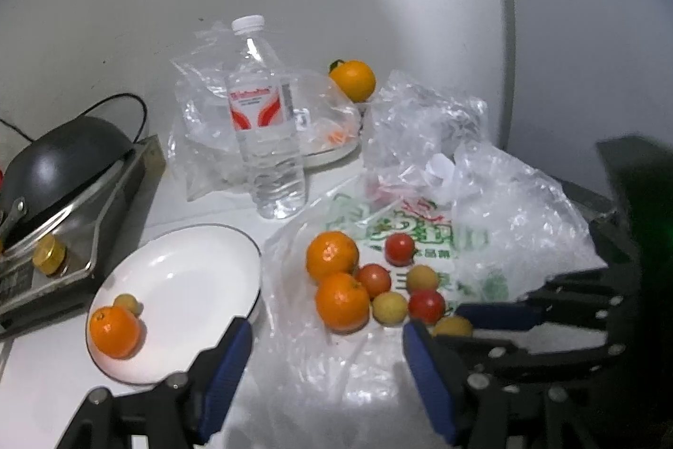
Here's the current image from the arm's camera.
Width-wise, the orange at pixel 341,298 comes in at 35 millimetres.
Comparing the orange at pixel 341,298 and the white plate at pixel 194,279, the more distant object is the white plate.
